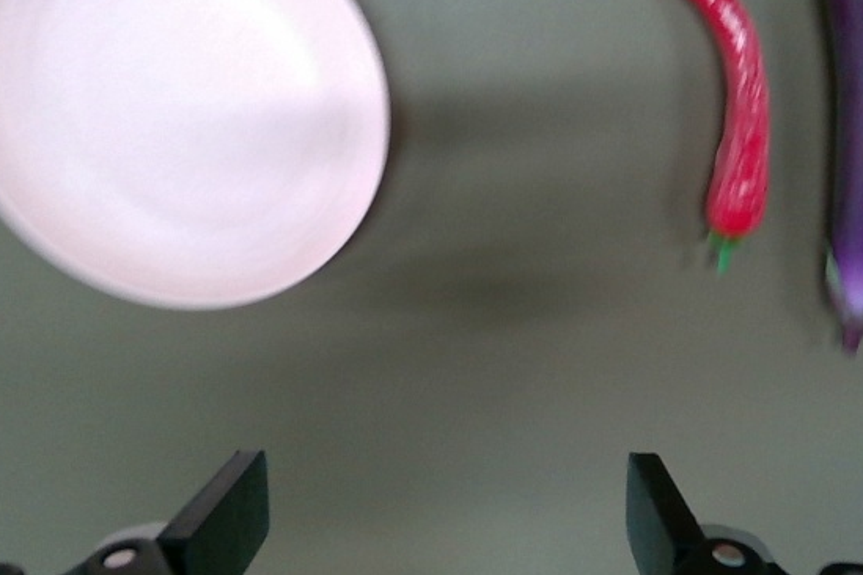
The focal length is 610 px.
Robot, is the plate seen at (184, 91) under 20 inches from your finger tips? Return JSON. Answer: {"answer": true}
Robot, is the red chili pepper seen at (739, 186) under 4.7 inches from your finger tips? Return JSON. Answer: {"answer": false}
